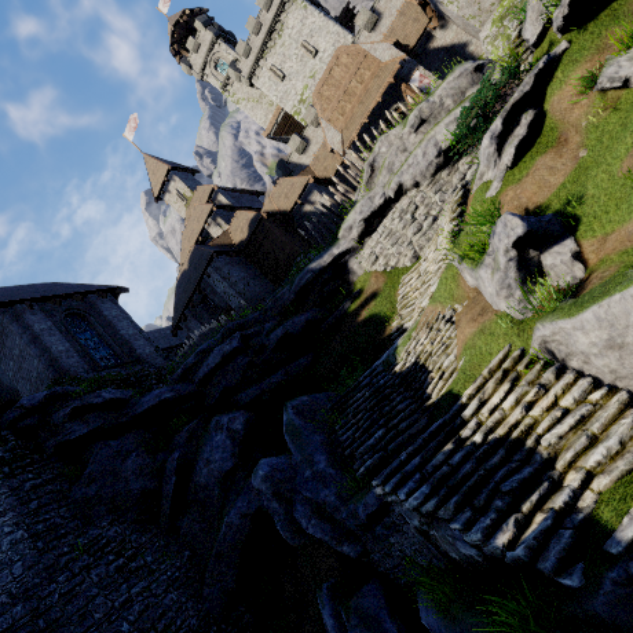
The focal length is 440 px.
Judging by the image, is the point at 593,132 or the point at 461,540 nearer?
the point at 461,540

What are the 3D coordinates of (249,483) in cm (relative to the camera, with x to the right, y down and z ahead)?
(-244, 614, 1550)

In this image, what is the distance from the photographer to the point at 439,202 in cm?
1918

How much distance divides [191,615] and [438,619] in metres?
10.1

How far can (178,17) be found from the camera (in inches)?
2393

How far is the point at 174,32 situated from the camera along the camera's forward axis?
202ft

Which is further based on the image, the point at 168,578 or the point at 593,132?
the point at 168,578

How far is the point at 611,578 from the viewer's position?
4.90m

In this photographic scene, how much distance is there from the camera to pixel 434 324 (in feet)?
40.8

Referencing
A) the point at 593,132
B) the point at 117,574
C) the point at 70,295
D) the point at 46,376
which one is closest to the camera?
the point at 593,132

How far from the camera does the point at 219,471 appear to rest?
52.1 feet

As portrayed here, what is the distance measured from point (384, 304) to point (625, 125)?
10795 millimetres

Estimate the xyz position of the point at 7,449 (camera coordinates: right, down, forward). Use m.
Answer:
(-11.40, 4.93, 15.44)

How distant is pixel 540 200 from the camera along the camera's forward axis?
10969mm

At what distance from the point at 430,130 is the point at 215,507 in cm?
1718

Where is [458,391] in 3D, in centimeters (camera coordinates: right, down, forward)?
(311, 169, 968)

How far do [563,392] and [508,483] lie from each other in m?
1.92

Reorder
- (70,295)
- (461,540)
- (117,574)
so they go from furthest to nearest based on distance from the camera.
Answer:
1. (70,295)
2. (117,574)
3. (461,540)

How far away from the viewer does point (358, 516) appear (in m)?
9.39

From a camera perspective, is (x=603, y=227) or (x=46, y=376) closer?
(x=603, y=227)

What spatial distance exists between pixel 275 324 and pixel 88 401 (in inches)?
337

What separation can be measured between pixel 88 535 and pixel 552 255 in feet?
53.2

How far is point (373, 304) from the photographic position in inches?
776
